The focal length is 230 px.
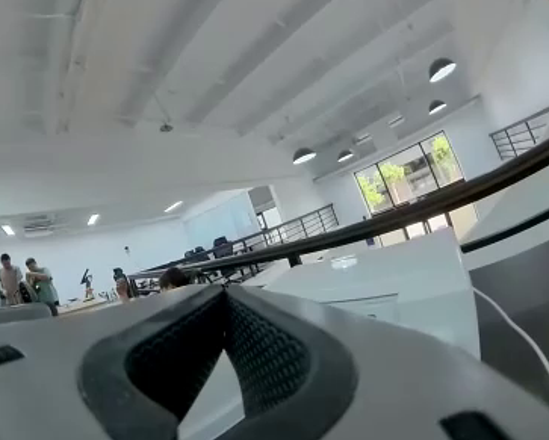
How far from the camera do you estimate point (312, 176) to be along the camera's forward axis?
6.450 meters

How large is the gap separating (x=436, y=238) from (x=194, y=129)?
16.331ft

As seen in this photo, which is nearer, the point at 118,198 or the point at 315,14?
the point at 315,14

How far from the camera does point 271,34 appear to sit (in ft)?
9.371

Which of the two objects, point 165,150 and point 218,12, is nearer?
point 218,12

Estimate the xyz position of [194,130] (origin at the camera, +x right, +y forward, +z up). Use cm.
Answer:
(-173.0, 451.9, 194.0)

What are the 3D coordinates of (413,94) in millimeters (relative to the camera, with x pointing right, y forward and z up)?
(3884, 5269, 3134)

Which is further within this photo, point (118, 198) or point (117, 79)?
point (118, 198)

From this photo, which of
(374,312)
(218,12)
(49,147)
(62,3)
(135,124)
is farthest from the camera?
(135,124)

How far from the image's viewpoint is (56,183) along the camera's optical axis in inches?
103.73

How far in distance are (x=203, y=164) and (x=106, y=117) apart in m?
2.175

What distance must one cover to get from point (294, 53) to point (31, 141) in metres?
4.883

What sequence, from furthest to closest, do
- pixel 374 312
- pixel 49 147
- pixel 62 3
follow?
1. pixel 49 147
2. pixel 62 3
3. pixel 374 312

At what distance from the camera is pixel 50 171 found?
2.552 m

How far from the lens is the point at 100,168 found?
315.4 cm

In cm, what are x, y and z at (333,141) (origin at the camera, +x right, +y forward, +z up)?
(179.1, 648.8, 224.5)

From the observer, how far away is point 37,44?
1.144m

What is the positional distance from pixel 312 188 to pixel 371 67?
338.0 centimetres

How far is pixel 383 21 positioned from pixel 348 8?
3.066 ft

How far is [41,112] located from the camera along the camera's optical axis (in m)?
2.018

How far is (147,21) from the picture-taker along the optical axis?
174.9cm

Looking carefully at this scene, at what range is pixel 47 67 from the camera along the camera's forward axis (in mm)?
1469

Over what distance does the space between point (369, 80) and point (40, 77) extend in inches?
246.11
